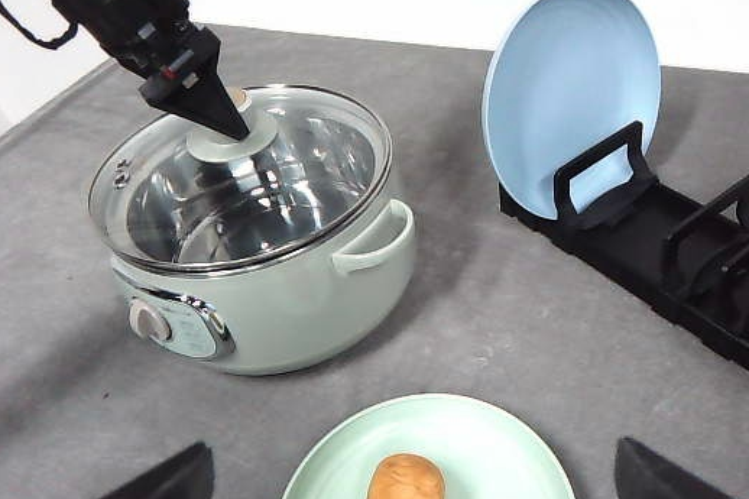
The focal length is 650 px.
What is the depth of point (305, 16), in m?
0.979
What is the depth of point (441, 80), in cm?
84.5
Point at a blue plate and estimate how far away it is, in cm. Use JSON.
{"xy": [568, 84], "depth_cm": 59.3}
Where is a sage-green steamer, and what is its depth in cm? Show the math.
Position in the image: (314, 298)
Opposite edges: (119, 280), (386, 191)
Span in pixels = sqrt((386 - 119)^2 + (280 - 191)^2) = 281 px
Actual span: about 21.0 cm
Depth = focal length * actual span / span in pixels = 650 * 21.0 / 281 = 48.6 cm
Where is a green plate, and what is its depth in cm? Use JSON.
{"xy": [518, 466], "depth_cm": 45.8}
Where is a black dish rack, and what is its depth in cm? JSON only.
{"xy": [691, 263], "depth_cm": 55.3}
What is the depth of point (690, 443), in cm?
46.4
